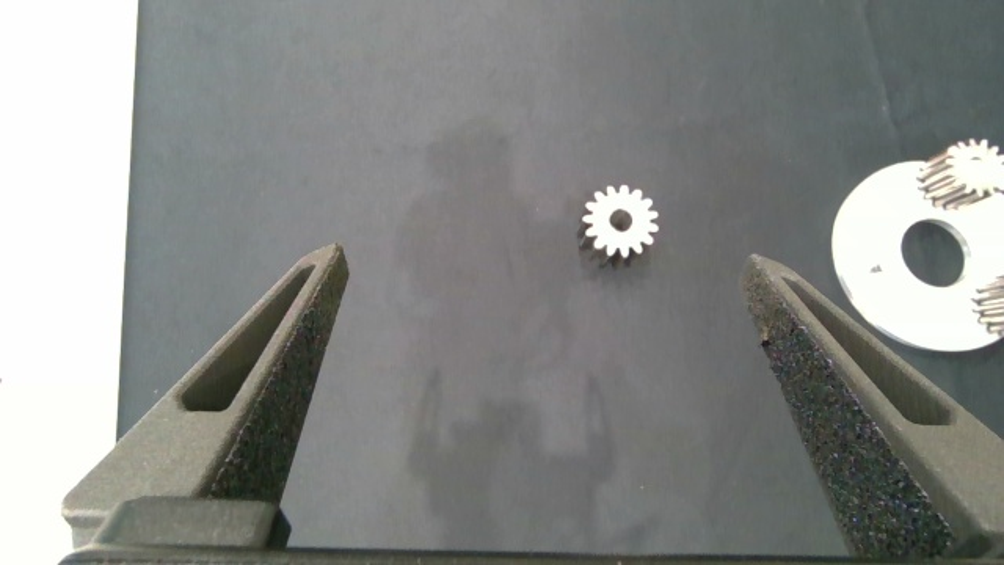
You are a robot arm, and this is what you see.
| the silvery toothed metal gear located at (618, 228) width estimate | 1.9 inches |
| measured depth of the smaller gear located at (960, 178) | 13.5 inches |
